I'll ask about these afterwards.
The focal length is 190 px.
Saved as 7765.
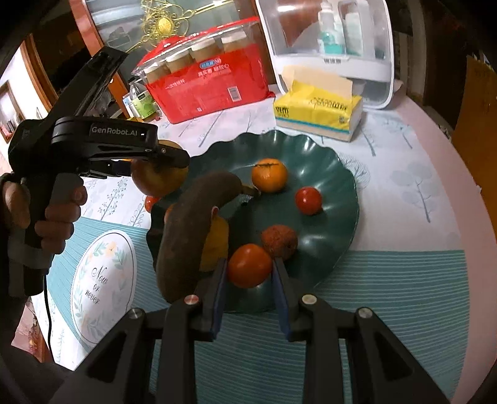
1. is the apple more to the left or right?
left
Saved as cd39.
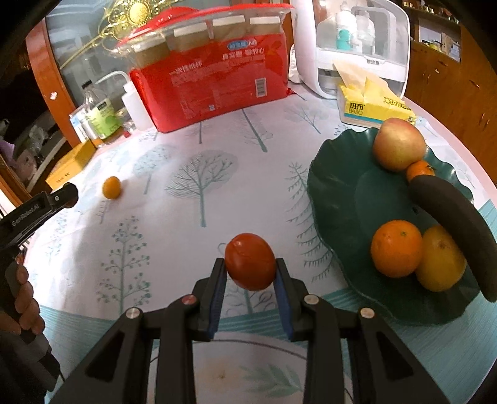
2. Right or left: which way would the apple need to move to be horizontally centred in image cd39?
left
